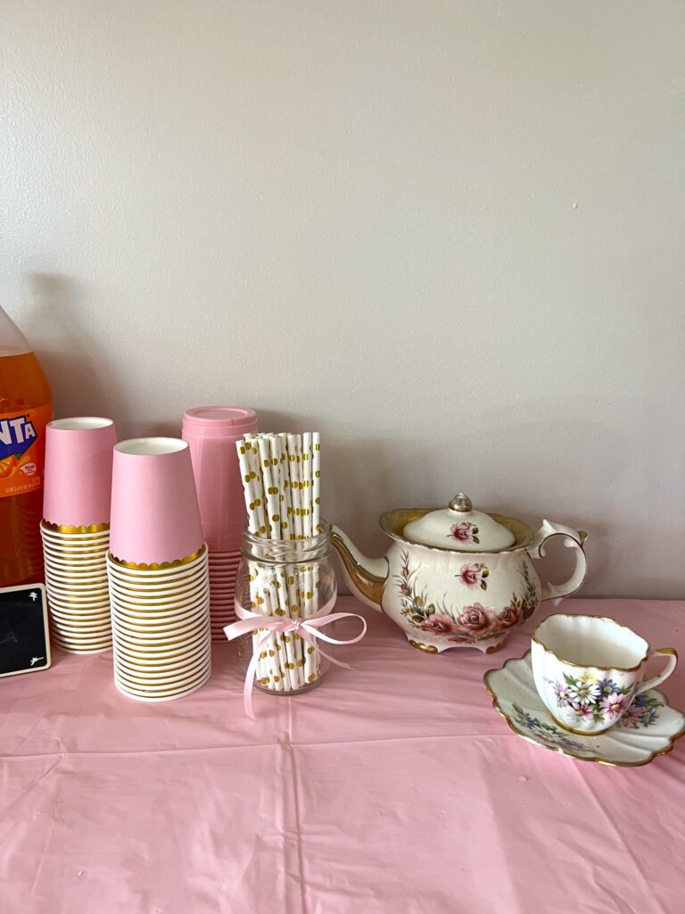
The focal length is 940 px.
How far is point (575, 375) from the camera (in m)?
0.875
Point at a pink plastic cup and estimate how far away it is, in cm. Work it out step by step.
Location: (219, 469)
Opposite edges: (216, 406), (223, 550)
Size in the image = sqrt((223 - 216)^2 + (550 - 406)^2) = 144 px
Physical size ≈ 12.5 cm
Distance from the camera = focal length * physical size / size in the image = 940 * 12.5 / 144 = 81.6 cm
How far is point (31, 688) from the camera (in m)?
0.761
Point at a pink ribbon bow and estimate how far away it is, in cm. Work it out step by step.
Location: (288, 625)
Opposite edges: (229, 640), (363, 618)
Size in the image = sqrt((363 - 229)^2 + (640 - 618)^2) = 136 px
Physical size ≈ 10.6 cm
Distance from the camera = focal length * physical size / size in the image = 940 * 10.6 / 136 = 73.3 cm
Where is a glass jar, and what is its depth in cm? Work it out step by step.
Location: (285, 599)
Opposite edges: (281, 693), (289, 540)
Size in the image = sqrt((289 - 281)^2 + (693 - 540)^2) = 153 px
Physical size ≈ 12.3 cm
Distance from the camera = focal length * physical size / size in the image = 940 * 12.3 / 153 = 75.6 cm
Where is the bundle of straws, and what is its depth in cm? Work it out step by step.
Location: (283, 521)
Opposite edges: (279, 433), (289, 691)
Size in the image = sqrt((289 - 279)^2 + (691 - 433)^2) = 258 px
Physical size ≈ 20.7 cm
Distance from the camera = focal length * physical size / size in the image = 940 * 20.7 / 258 = 75.4 cm
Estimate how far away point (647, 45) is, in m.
0.802
